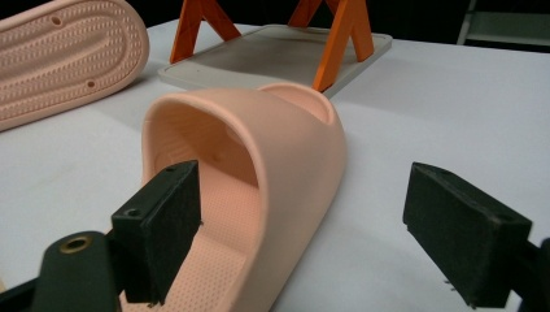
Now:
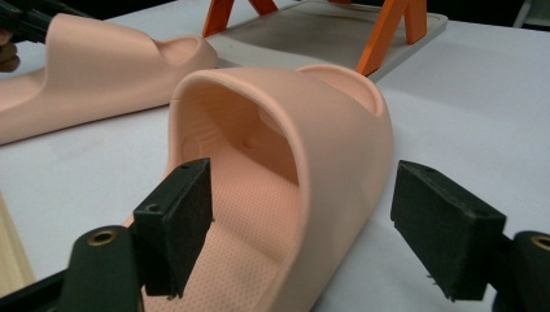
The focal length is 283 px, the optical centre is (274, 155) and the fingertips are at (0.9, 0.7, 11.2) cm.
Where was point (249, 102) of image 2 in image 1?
[215, 119]
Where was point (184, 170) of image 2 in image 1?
[170, 173]
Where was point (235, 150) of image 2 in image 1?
[205, 163]
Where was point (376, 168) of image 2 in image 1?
[331, 169]
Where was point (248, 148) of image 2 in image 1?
[217, 162]
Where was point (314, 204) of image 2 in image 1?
[273, 200]
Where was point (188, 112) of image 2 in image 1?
[159, 131]
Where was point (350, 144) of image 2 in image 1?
[303, 148]
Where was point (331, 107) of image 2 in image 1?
[285, 117]
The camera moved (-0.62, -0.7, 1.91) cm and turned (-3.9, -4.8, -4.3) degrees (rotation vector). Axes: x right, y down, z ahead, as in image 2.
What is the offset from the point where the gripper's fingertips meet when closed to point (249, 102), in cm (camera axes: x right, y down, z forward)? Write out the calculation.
Match in image 1: (215, 119)
Lens distortion: small
Corrected for the turn = (215, 119) rotated by (3.9, 4.8, 4.3) degrees = (242, 96)
Shift in x = 242 − 249 = -7 px, too small to triangulate
Estimated depth ≈ 18.1 cm
Right of the camera = (x − centre x) × depth / focal length = (249 − 274) × 18.1 / 283 = -1.6 cm
Down from the camera = (y − centre y) × depth / focal length = (102 − 155) × 18.1 / 283 = -3.4 cm
From the fingertips = (right, down, depth) − fingertips = (-1.6, -3.4, 18.1) − (0.9, 0.7, 11.2) = (-2.5, -4.1, 6.9) cm
Between the fingers? no
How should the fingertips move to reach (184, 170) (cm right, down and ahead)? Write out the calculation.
Match in image 1: (170, 173)
Lens distortion: small
Corrected for the turn = (170, 173) rotated by (3.9, 4.8, 4.3) degrees = (196, 147)
Shift in y = 147 − 170 = -23 px
Pixels from centre = 147 − 155 = -8 px
Depth = (focal length × move down − pixels from centre × move ahead) / shift = (283 × (-0.7) − (-8) × 1.91) / (-23) = (-198.1 − (-15.28)) / (-23) = -182.82 / (-23) = 7.9 cm
Right of the camera = (x − centre x) × depth / focal length = (184 − 274) × 7.9 / 283 = -2.5 cm
Down from the camera = (y − centre y) × depth / focal length = (170 − 155) × 7.9 / 283 = 0.4 cm
From the fingertips = (right, down, depth) − fingertips = (-2.5, 0.4, 7.9) − (0.9, 0.7, 11.2) = (-3.4, -0.3, -3.3) cm
Between the fingers? maybe
